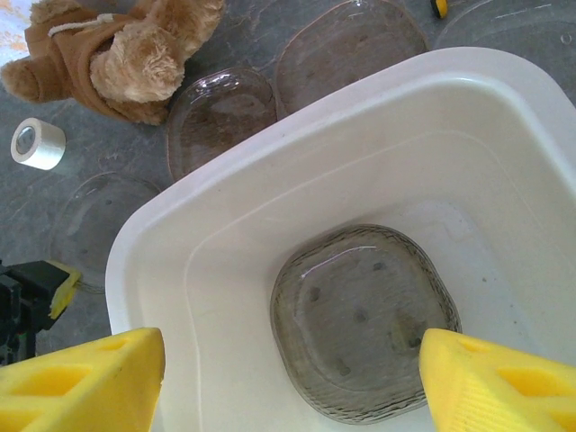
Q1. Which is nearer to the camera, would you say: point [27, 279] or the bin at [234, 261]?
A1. The bin at [234, 261].

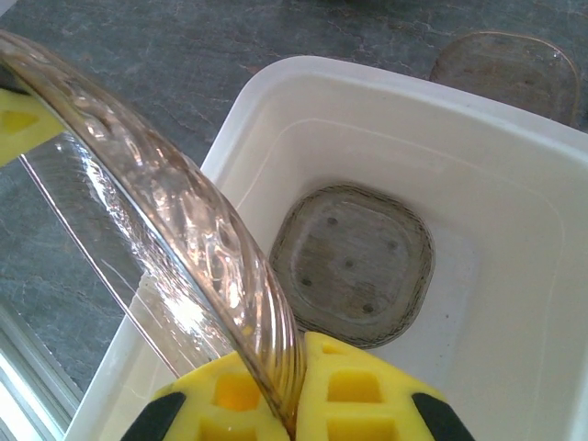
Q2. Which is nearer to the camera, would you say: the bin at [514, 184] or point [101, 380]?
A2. Point [101, 380].

